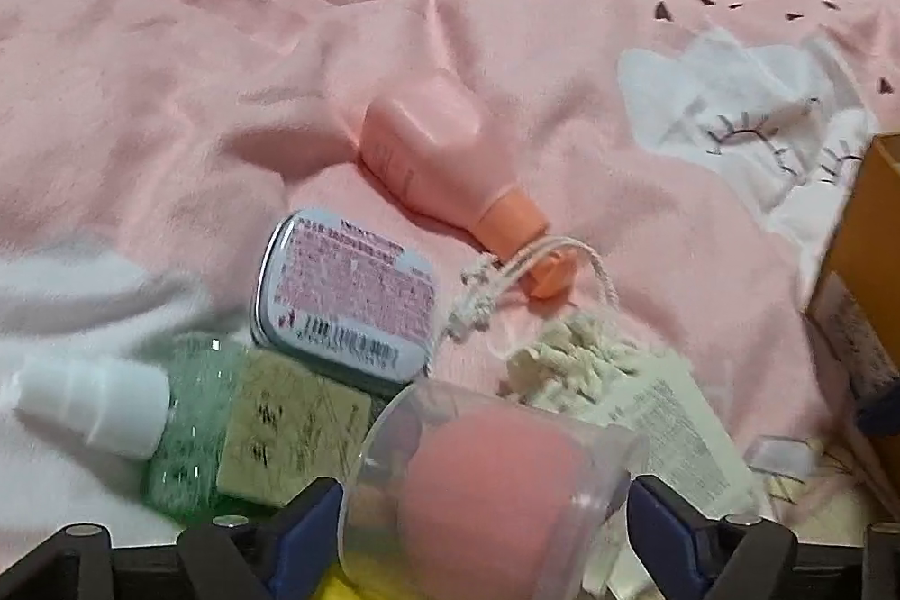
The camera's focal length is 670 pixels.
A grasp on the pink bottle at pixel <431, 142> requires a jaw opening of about 4.5 centimeters.
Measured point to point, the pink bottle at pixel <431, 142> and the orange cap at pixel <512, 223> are 4.4 centimeters apart.
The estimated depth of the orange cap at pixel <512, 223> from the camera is 25.6 centimeters.
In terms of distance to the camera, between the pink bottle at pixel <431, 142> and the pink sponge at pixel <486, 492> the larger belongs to the pink bottle.
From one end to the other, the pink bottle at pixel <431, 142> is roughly 8.3 centimeters.
